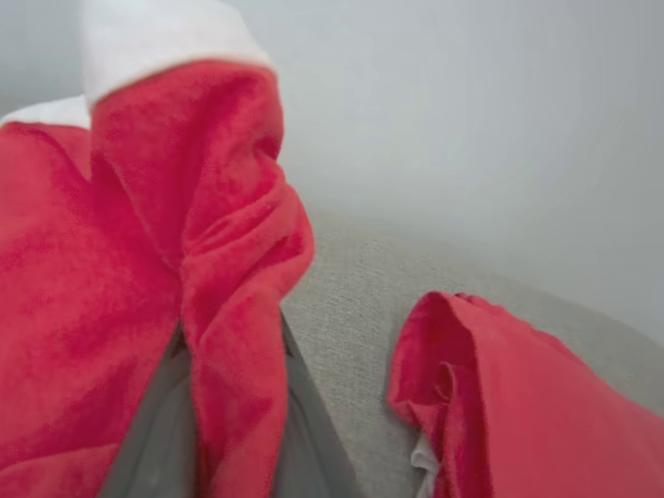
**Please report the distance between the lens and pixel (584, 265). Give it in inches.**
Pixel (584, 265) sits about 17.8 inches away.

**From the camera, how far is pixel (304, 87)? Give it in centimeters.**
Estimated at 37.1 centimeters.

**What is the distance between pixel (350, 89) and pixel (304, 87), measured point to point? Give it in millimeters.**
38 millimeters

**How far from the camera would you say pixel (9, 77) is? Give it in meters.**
The depth is 0.387 meters.

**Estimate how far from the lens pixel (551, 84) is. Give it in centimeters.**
Looks like 35.3 centimeters.

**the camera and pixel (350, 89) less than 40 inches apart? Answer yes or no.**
yes

